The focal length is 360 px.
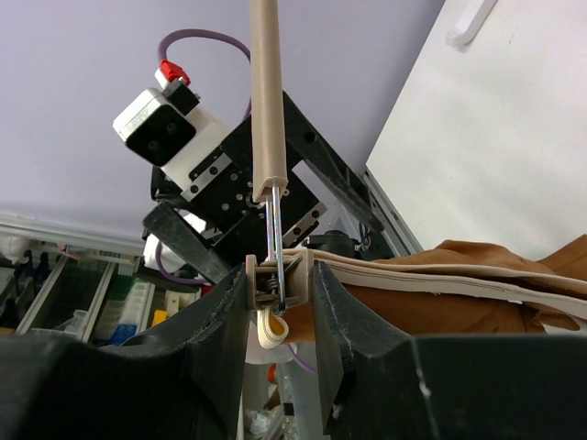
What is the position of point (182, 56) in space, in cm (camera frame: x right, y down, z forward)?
(-19.9, -29.4, 63.6)

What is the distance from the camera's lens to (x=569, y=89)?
37.0cm

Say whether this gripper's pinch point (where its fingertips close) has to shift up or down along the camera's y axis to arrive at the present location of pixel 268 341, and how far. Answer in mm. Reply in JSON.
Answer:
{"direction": "down", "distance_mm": 28}

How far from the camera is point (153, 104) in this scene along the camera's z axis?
0.789 ft

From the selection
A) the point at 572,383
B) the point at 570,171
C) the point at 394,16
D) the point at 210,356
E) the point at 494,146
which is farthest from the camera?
the point at 394,16

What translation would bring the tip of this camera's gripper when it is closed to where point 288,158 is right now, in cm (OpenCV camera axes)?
(0.1, -6.3, 9.6)

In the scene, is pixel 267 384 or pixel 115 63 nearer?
pixel 115 63

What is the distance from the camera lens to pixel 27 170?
0.715m

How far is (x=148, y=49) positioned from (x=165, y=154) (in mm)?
463

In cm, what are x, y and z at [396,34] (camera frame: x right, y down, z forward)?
(18.6, -34.6, 65.9)

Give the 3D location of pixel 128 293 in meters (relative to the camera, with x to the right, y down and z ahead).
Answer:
(-1.350, 0.575, 2.923)

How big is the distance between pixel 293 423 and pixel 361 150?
655mm

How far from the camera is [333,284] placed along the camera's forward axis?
114 millimetres

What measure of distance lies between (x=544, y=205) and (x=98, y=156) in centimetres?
74.5

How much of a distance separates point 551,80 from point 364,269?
0.371 meters

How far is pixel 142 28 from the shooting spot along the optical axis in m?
0.600

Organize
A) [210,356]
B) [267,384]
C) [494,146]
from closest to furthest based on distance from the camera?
[210,356] < [494,146] < [267,384]

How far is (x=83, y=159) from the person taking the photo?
717 millimetres

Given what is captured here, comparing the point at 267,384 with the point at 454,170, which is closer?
the point at 454,170

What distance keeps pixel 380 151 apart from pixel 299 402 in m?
0.607

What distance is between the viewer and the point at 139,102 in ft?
0.800

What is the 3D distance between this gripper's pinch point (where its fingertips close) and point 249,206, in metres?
0.142

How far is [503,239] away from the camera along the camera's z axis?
0.411 m

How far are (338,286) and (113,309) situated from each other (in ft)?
10.223

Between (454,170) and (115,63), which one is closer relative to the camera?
(454,170)

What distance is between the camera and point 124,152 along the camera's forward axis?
2.362 feet

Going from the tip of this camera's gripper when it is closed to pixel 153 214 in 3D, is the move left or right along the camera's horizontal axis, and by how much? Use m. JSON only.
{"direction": "left", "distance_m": 0.093}
